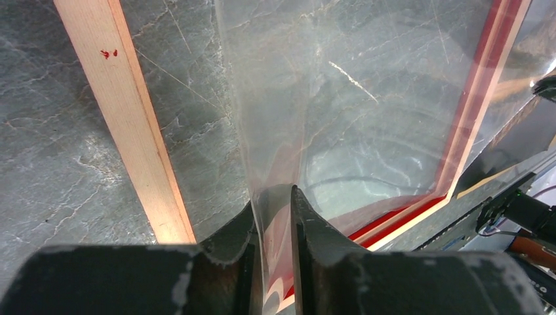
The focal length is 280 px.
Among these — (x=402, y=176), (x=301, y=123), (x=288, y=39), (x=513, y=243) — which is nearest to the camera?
(x=288, y=39)

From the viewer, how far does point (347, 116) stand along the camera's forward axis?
218 mm

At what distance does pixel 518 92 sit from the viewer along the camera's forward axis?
0.36 m

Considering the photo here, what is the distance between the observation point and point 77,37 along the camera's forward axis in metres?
0.11

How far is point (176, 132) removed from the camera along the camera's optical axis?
0.501ft

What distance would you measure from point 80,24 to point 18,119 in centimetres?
4.6

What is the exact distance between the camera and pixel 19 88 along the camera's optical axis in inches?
4.34

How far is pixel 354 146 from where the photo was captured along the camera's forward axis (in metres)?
0.24

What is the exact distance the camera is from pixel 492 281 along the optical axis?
0.103 feet

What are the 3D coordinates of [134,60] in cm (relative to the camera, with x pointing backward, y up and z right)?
(-12.5, 4.4, -6.6)

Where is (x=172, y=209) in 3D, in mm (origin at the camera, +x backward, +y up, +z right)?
(-173, -31, -67)

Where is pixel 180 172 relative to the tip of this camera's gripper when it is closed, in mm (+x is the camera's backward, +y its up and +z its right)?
(-16, 10, -57)

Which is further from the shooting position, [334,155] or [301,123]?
[334,155]

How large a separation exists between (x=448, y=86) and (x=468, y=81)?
0.04 meters

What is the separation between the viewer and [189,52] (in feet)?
0.45

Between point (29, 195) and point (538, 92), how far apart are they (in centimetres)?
36.4

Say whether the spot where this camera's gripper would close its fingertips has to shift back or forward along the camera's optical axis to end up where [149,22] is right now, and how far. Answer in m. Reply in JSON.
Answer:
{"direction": "back", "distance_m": 0.027}

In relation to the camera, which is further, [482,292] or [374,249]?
[374,249]

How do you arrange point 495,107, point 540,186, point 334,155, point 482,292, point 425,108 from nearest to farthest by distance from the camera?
point 482,292 → point 334,155 → point 425,108 → point 495,107 → point 540,186

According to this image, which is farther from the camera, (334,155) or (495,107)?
(495,107)

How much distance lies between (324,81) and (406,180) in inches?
7.41

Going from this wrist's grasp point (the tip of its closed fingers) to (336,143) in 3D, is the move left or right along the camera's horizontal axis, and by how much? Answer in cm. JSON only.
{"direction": "right", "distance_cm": 4.5}

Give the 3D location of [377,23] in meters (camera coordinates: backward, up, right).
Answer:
(-0.190, 0.091, 0.064)

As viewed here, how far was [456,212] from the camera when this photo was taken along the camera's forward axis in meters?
0.48

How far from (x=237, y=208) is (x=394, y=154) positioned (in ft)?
0.55

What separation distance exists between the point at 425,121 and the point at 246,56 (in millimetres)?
208

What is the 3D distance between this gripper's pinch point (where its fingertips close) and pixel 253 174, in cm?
4.9
